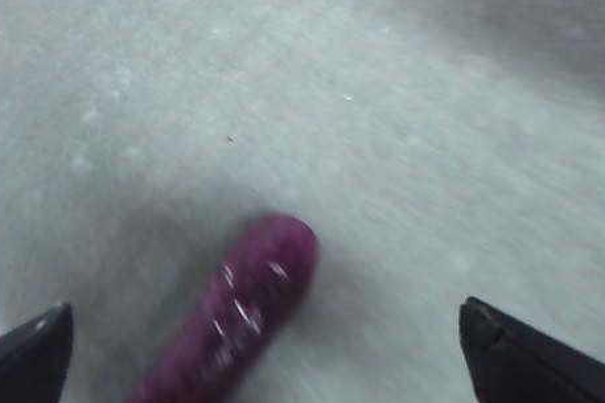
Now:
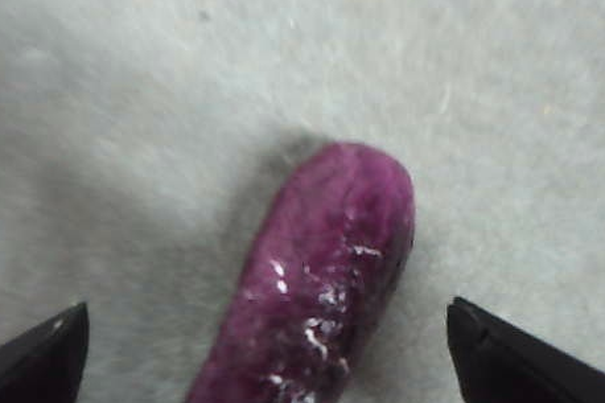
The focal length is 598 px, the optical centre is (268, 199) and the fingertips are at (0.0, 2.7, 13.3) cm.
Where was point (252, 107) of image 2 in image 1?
[246, 192]
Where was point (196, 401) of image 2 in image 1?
[176, 334]
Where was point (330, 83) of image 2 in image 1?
[293, 184]
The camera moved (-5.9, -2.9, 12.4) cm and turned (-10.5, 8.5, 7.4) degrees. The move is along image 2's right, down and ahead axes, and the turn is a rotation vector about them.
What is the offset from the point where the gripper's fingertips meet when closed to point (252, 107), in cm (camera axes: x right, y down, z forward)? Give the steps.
In image 1: (246, 192)
Lens distortion: small
Without the rotation = (246, 192) rotated by (10.5, -8.5, -7.4) degrees = (147, 89)
Shift in x = 147 - 252 = -105 px
Pixels from centre = 147 - 268 = -121 px
Depth = (focal length * move right - pixels from centre * move ahead) / shift = (598 * (-5.9) - (-121) * 12.4) / (-105) = (-3528.2 - (-1500.4)) / (-105) = -2027.8 / (-105) = 19.3 cm
Right of the camera = (x - centre x) * depth / focal length = (252 - 268) * 19.3 / 598 = -0.5 cm
Down from the camera = (y - centre y) * depth / focal length = (107 - 199) * 19.3 / 598 = -3.0 cm
From the fingertips = (right, down, depth) - fingertips = (-0.5, -3.0, 19.3) - (0.0, 2.7, 13.3) = (-0.5, -5.7, 6.0) cm
If I closed now, would that point be between the fingertips? no
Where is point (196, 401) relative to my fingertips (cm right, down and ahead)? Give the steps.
In image 1: (176, 334)
Lens distortion: small
Without the rotation = (176, 334) rotated by (10.5, -8.5, -7.4) degrees = (98, 241)
Shift in y = 241 - 401 = -160 px
Pixels from centre = 241 - 199 = 42 px
Depth = (focal length * move down - pixels from centre * move ahead) / shift = (598 * (-2.9) - 42 * 12.4) / (-160) = (-1734.2 - 520.8) / (-160) = -2255 / (-160) = 14.1 cm
Right of the camera = (x - centre x) * depth / focal length = (196 - 268) * 14.1 / 598 = -1.7 cm
Down from the camera = (y - centre y) * depth / focal length = (401 - 199) * 14.1 / 598 = 4.8 cm
From the fingertips = (right, down, depth) - fingertips = (-1.7, 4.8, 14.1) - (0.0, 2.7, 13.3) = (-1.7, 2.1, 0.8) cm
If I closed now, would that point be between the fingertips? no
